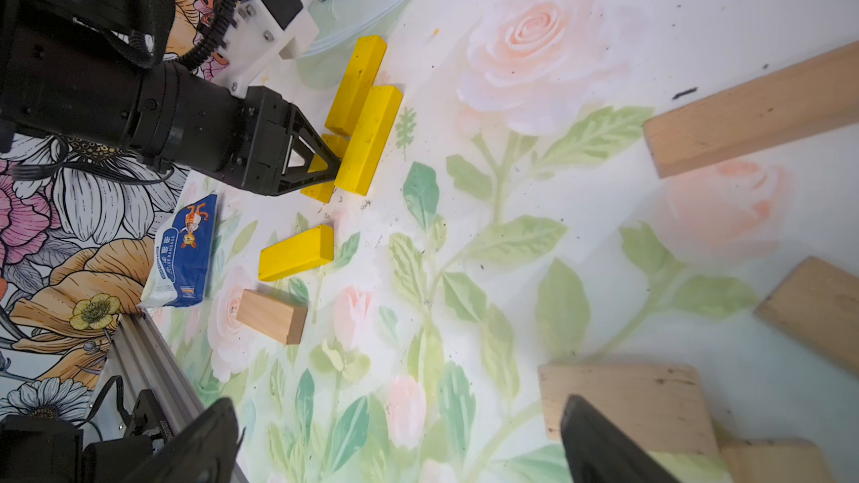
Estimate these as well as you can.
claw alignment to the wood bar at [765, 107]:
Right by 0.153 meters / up by 0.065 meters.
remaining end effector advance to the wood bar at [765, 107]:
0.083 meters.
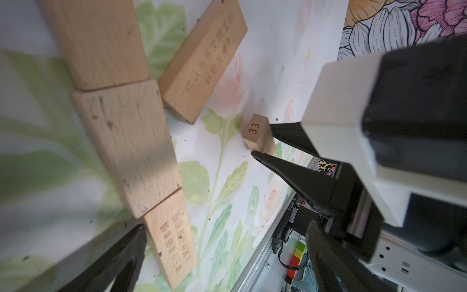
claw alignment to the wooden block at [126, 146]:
Left by 0.044 meters / up by 0.054 meters.
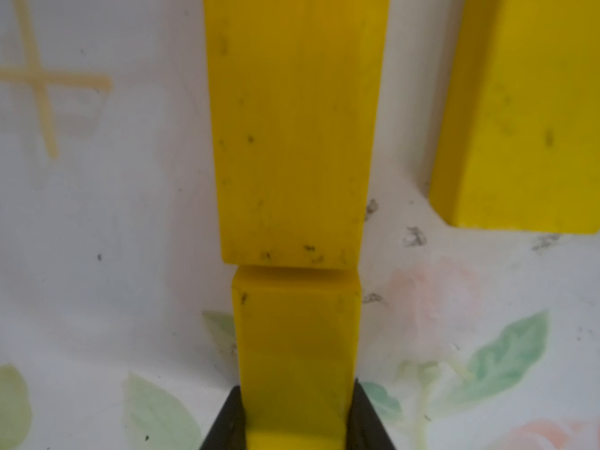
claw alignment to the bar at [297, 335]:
Left by 0.000 meters / up by 0.036 meters.
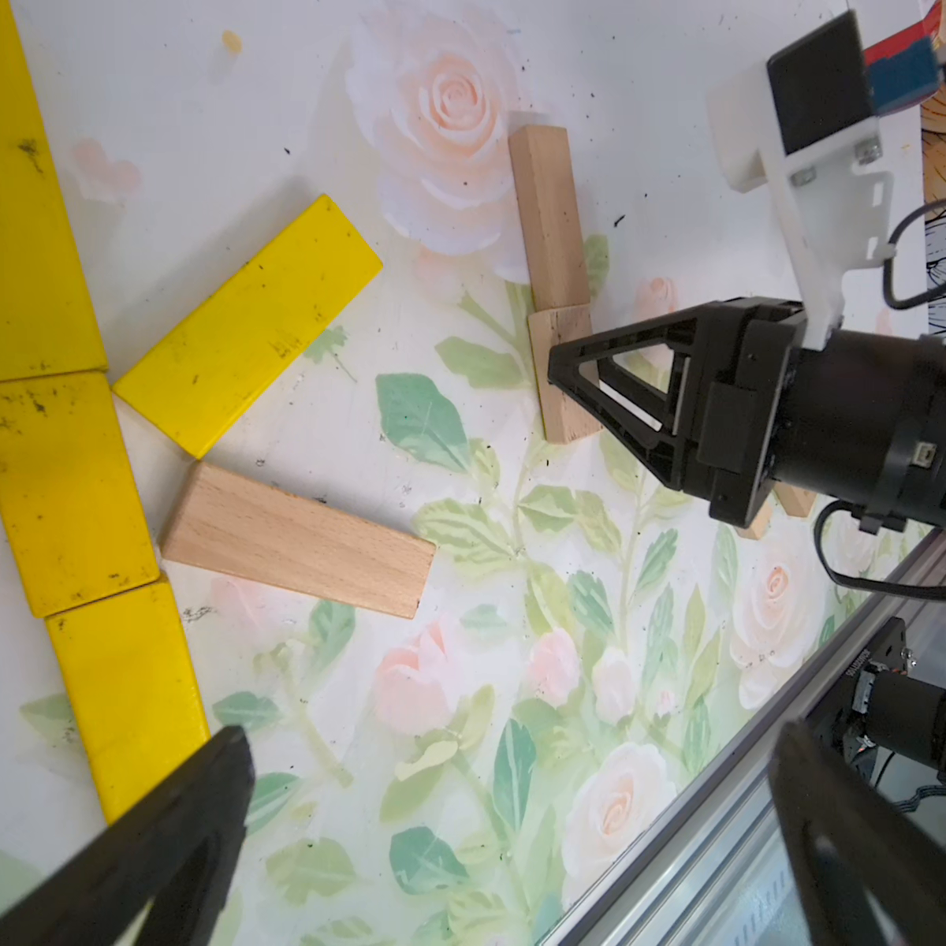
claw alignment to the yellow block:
Left by 0.124 meters / up by 0.015 meters.
